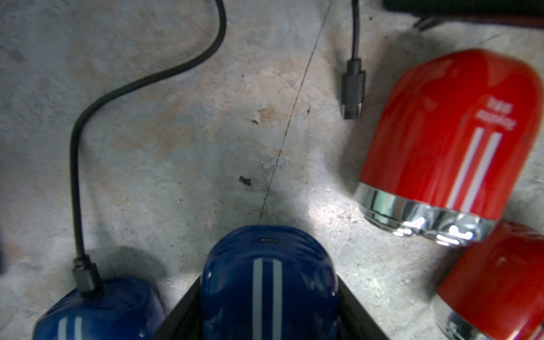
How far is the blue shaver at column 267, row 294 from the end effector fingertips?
The separation between the fingertips and the blue shaver at column 267, row 294 measures 32mm.
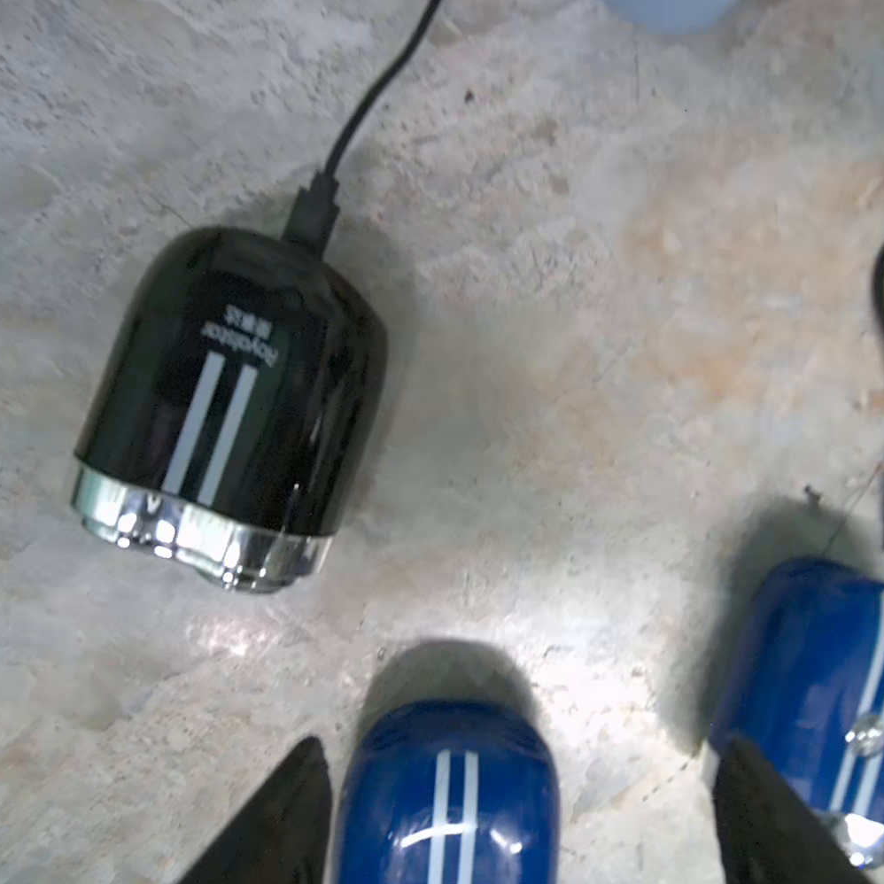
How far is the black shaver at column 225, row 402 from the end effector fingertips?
The separation between the fingertips and the black shaver at column 225, row 402 measures 84mm.
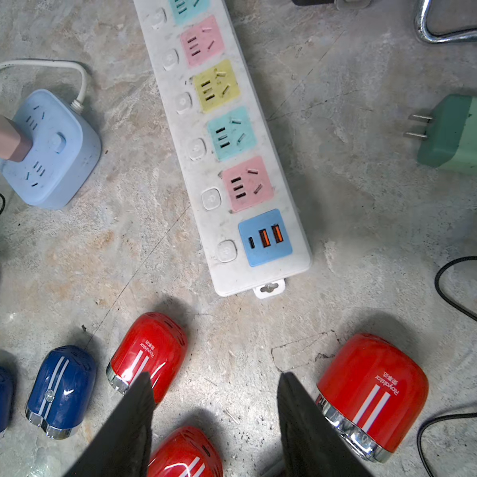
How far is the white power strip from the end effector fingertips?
The separation between the fingertips and the white power strip measures 173mm.
